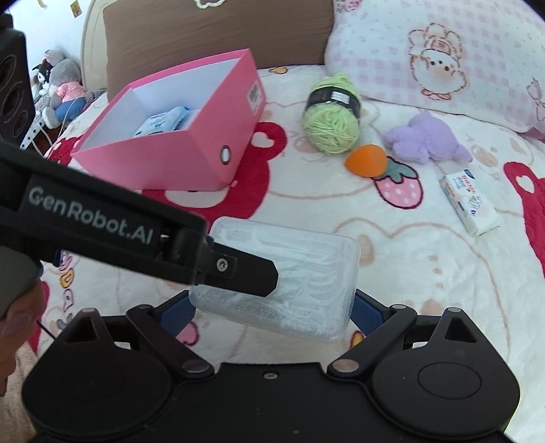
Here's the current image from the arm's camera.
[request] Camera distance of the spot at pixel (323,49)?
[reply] 386 millimeters.
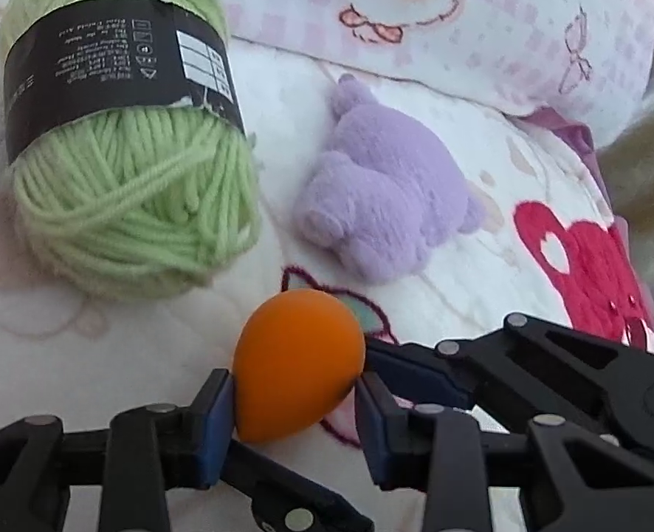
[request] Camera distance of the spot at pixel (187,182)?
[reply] 127 millimeters.
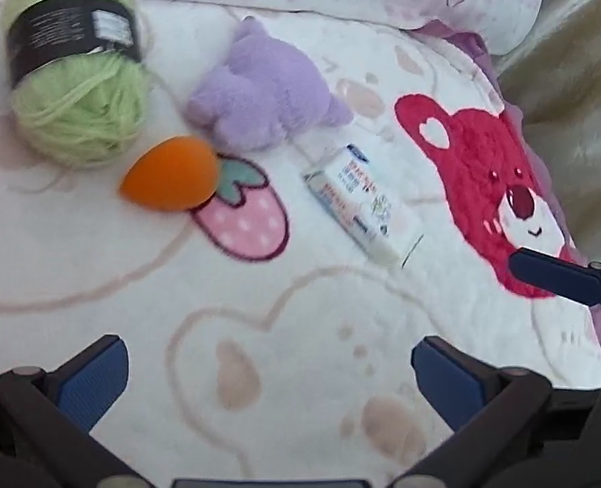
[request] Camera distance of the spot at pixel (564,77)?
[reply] 760 millimeters.
